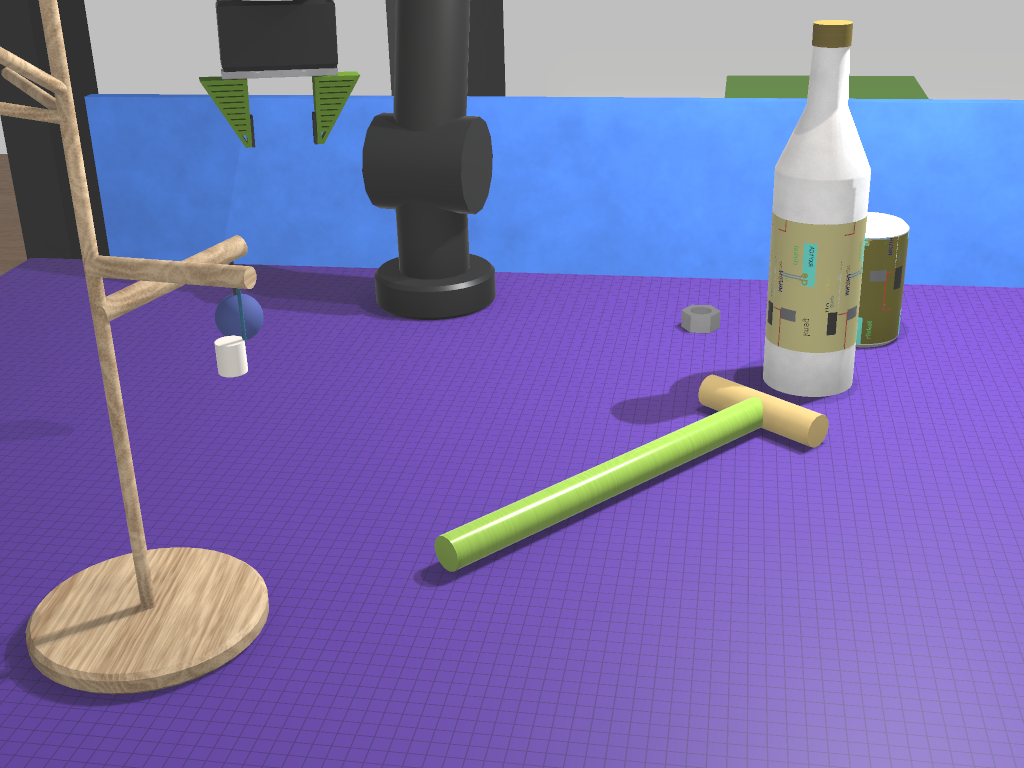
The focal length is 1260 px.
In terms of distance from the camera, does the bottle at (818, 233) exceed the nut at (700, 318)? Yes or no? no
Less than 43 cm between the lens and the ball at (231, 317)? Yes or no? no
what is distance of the hammer at (634, 468) to the camera
(Unit: cm) Leave out the unit. 91.0
